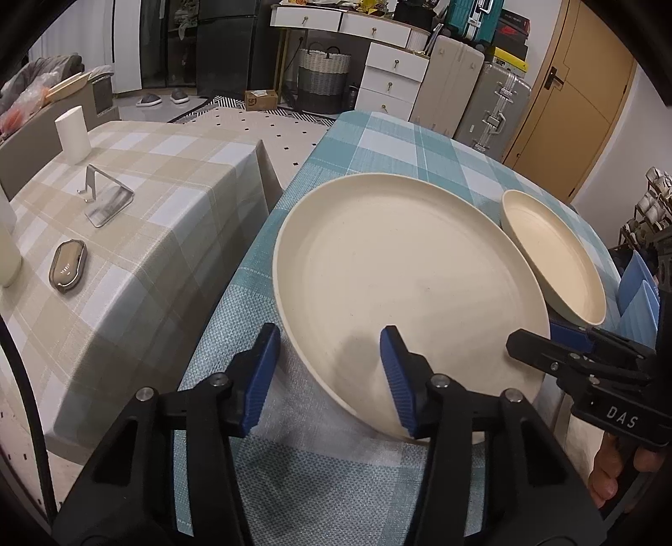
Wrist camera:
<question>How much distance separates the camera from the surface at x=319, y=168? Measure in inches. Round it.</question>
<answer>11 inches</answer>
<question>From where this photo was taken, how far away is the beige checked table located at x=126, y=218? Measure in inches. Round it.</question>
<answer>12 inches</answer>
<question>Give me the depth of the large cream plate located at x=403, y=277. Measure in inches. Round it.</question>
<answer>8 inches</answer>
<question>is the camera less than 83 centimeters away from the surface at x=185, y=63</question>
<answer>No</answer>
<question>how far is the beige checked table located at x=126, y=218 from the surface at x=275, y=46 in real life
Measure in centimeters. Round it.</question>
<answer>199 centimeters</answer>
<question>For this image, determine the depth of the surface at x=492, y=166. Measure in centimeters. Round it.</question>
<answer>43 centimeters</answer>
